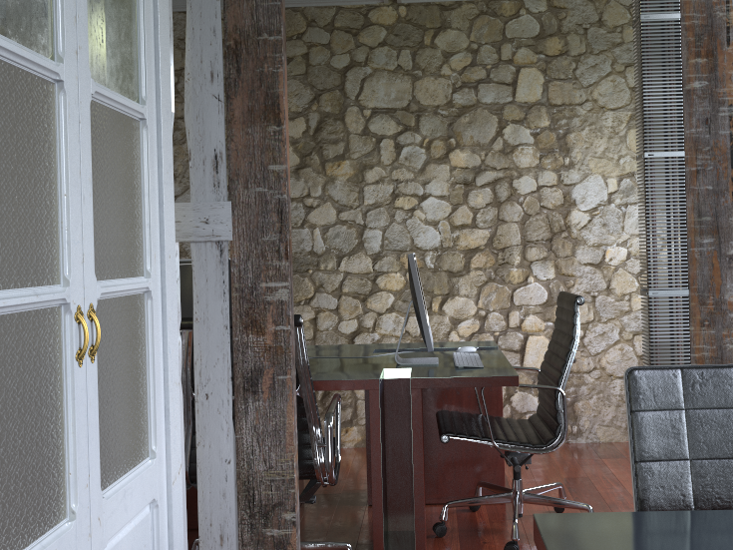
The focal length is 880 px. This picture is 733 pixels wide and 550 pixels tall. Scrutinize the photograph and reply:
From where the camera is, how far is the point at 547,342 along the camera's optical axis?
5.48 meters

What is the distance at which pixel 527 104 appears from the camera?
5463 mm

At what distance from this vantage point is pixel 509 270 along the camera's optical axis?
216 inches

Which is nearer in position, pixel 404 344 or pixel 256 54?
pixel 256 54

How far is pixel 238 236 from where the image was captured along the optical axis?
2693 mm

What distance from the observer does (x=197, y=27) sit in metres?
2.69

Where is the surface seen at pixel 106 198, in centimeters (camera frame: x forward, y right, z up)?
(198, -58, 17)

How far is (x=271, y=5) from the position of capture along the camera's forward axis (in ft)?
8.74

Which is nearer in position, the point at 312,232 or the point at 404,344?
the point at 404,344

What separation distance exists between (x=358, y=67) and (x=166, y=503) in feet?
12.3

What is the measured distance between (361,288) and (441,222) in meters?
0.65

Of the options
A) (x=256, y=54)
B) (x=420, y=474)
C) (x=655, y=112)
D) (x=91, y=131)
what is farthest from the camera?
(x=420, y=474)

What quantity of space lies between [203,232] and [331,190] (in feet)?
9.50

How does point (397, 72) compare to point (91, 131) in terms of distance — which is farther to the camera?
point (397, 72)

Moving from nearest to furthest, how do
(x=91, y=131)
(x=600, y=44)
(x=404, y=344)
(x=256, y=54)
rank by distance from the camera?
(x=91, y=131) → (x=256, y=54) → (x=404, y=344) → (x=600, y=44)

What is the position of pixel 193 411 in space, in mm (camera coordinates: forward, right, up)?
(3153, -606, -480)

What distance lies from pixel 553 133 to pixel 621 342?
137 centimetres

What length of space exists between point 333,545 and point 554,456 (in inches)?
86.7

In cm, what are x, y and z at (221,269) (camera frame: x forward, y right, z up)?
(270, -44, 2)

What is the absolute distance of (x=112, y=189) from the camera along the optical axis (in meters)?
2.02

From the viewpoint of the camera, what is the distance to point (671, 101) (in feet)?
8.16

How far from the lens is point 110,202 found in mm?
2010

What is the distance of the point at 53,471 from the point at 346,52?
425cm
